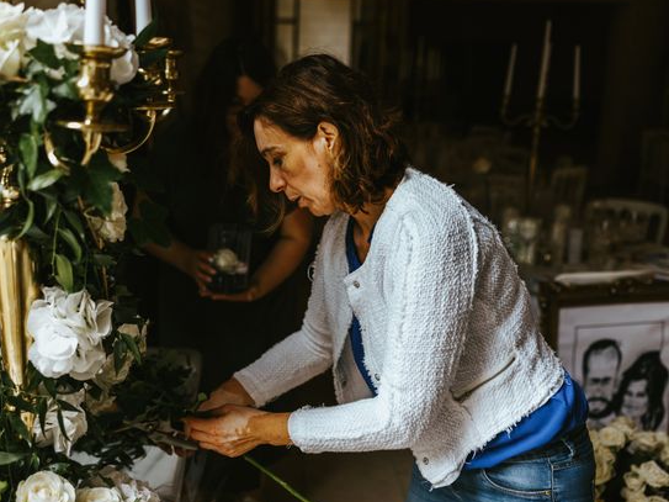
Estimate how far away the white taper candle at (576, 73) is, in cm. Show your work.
Edges: (578, 45), (575, 101)
True span ≈ 24.8 cm
Apparent span = √((578 − 575)² + (101 − 45)²) = 56 px
Focal length ≈ 760 px
Depth = focal length × true span / apparent span = 760 × 24.8 / 56 = 336.6 cm
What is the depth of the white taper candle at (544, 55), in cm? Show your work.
Edges: (550, 19), (540, 100)
True span ≈ 34.3 cm
Apparent span = √((550 − 540)² + (100 − 19)²) = 82 px
Depth = focal length × true span / apparent span = 760 × 34.3 / 82 = 317.9 cm
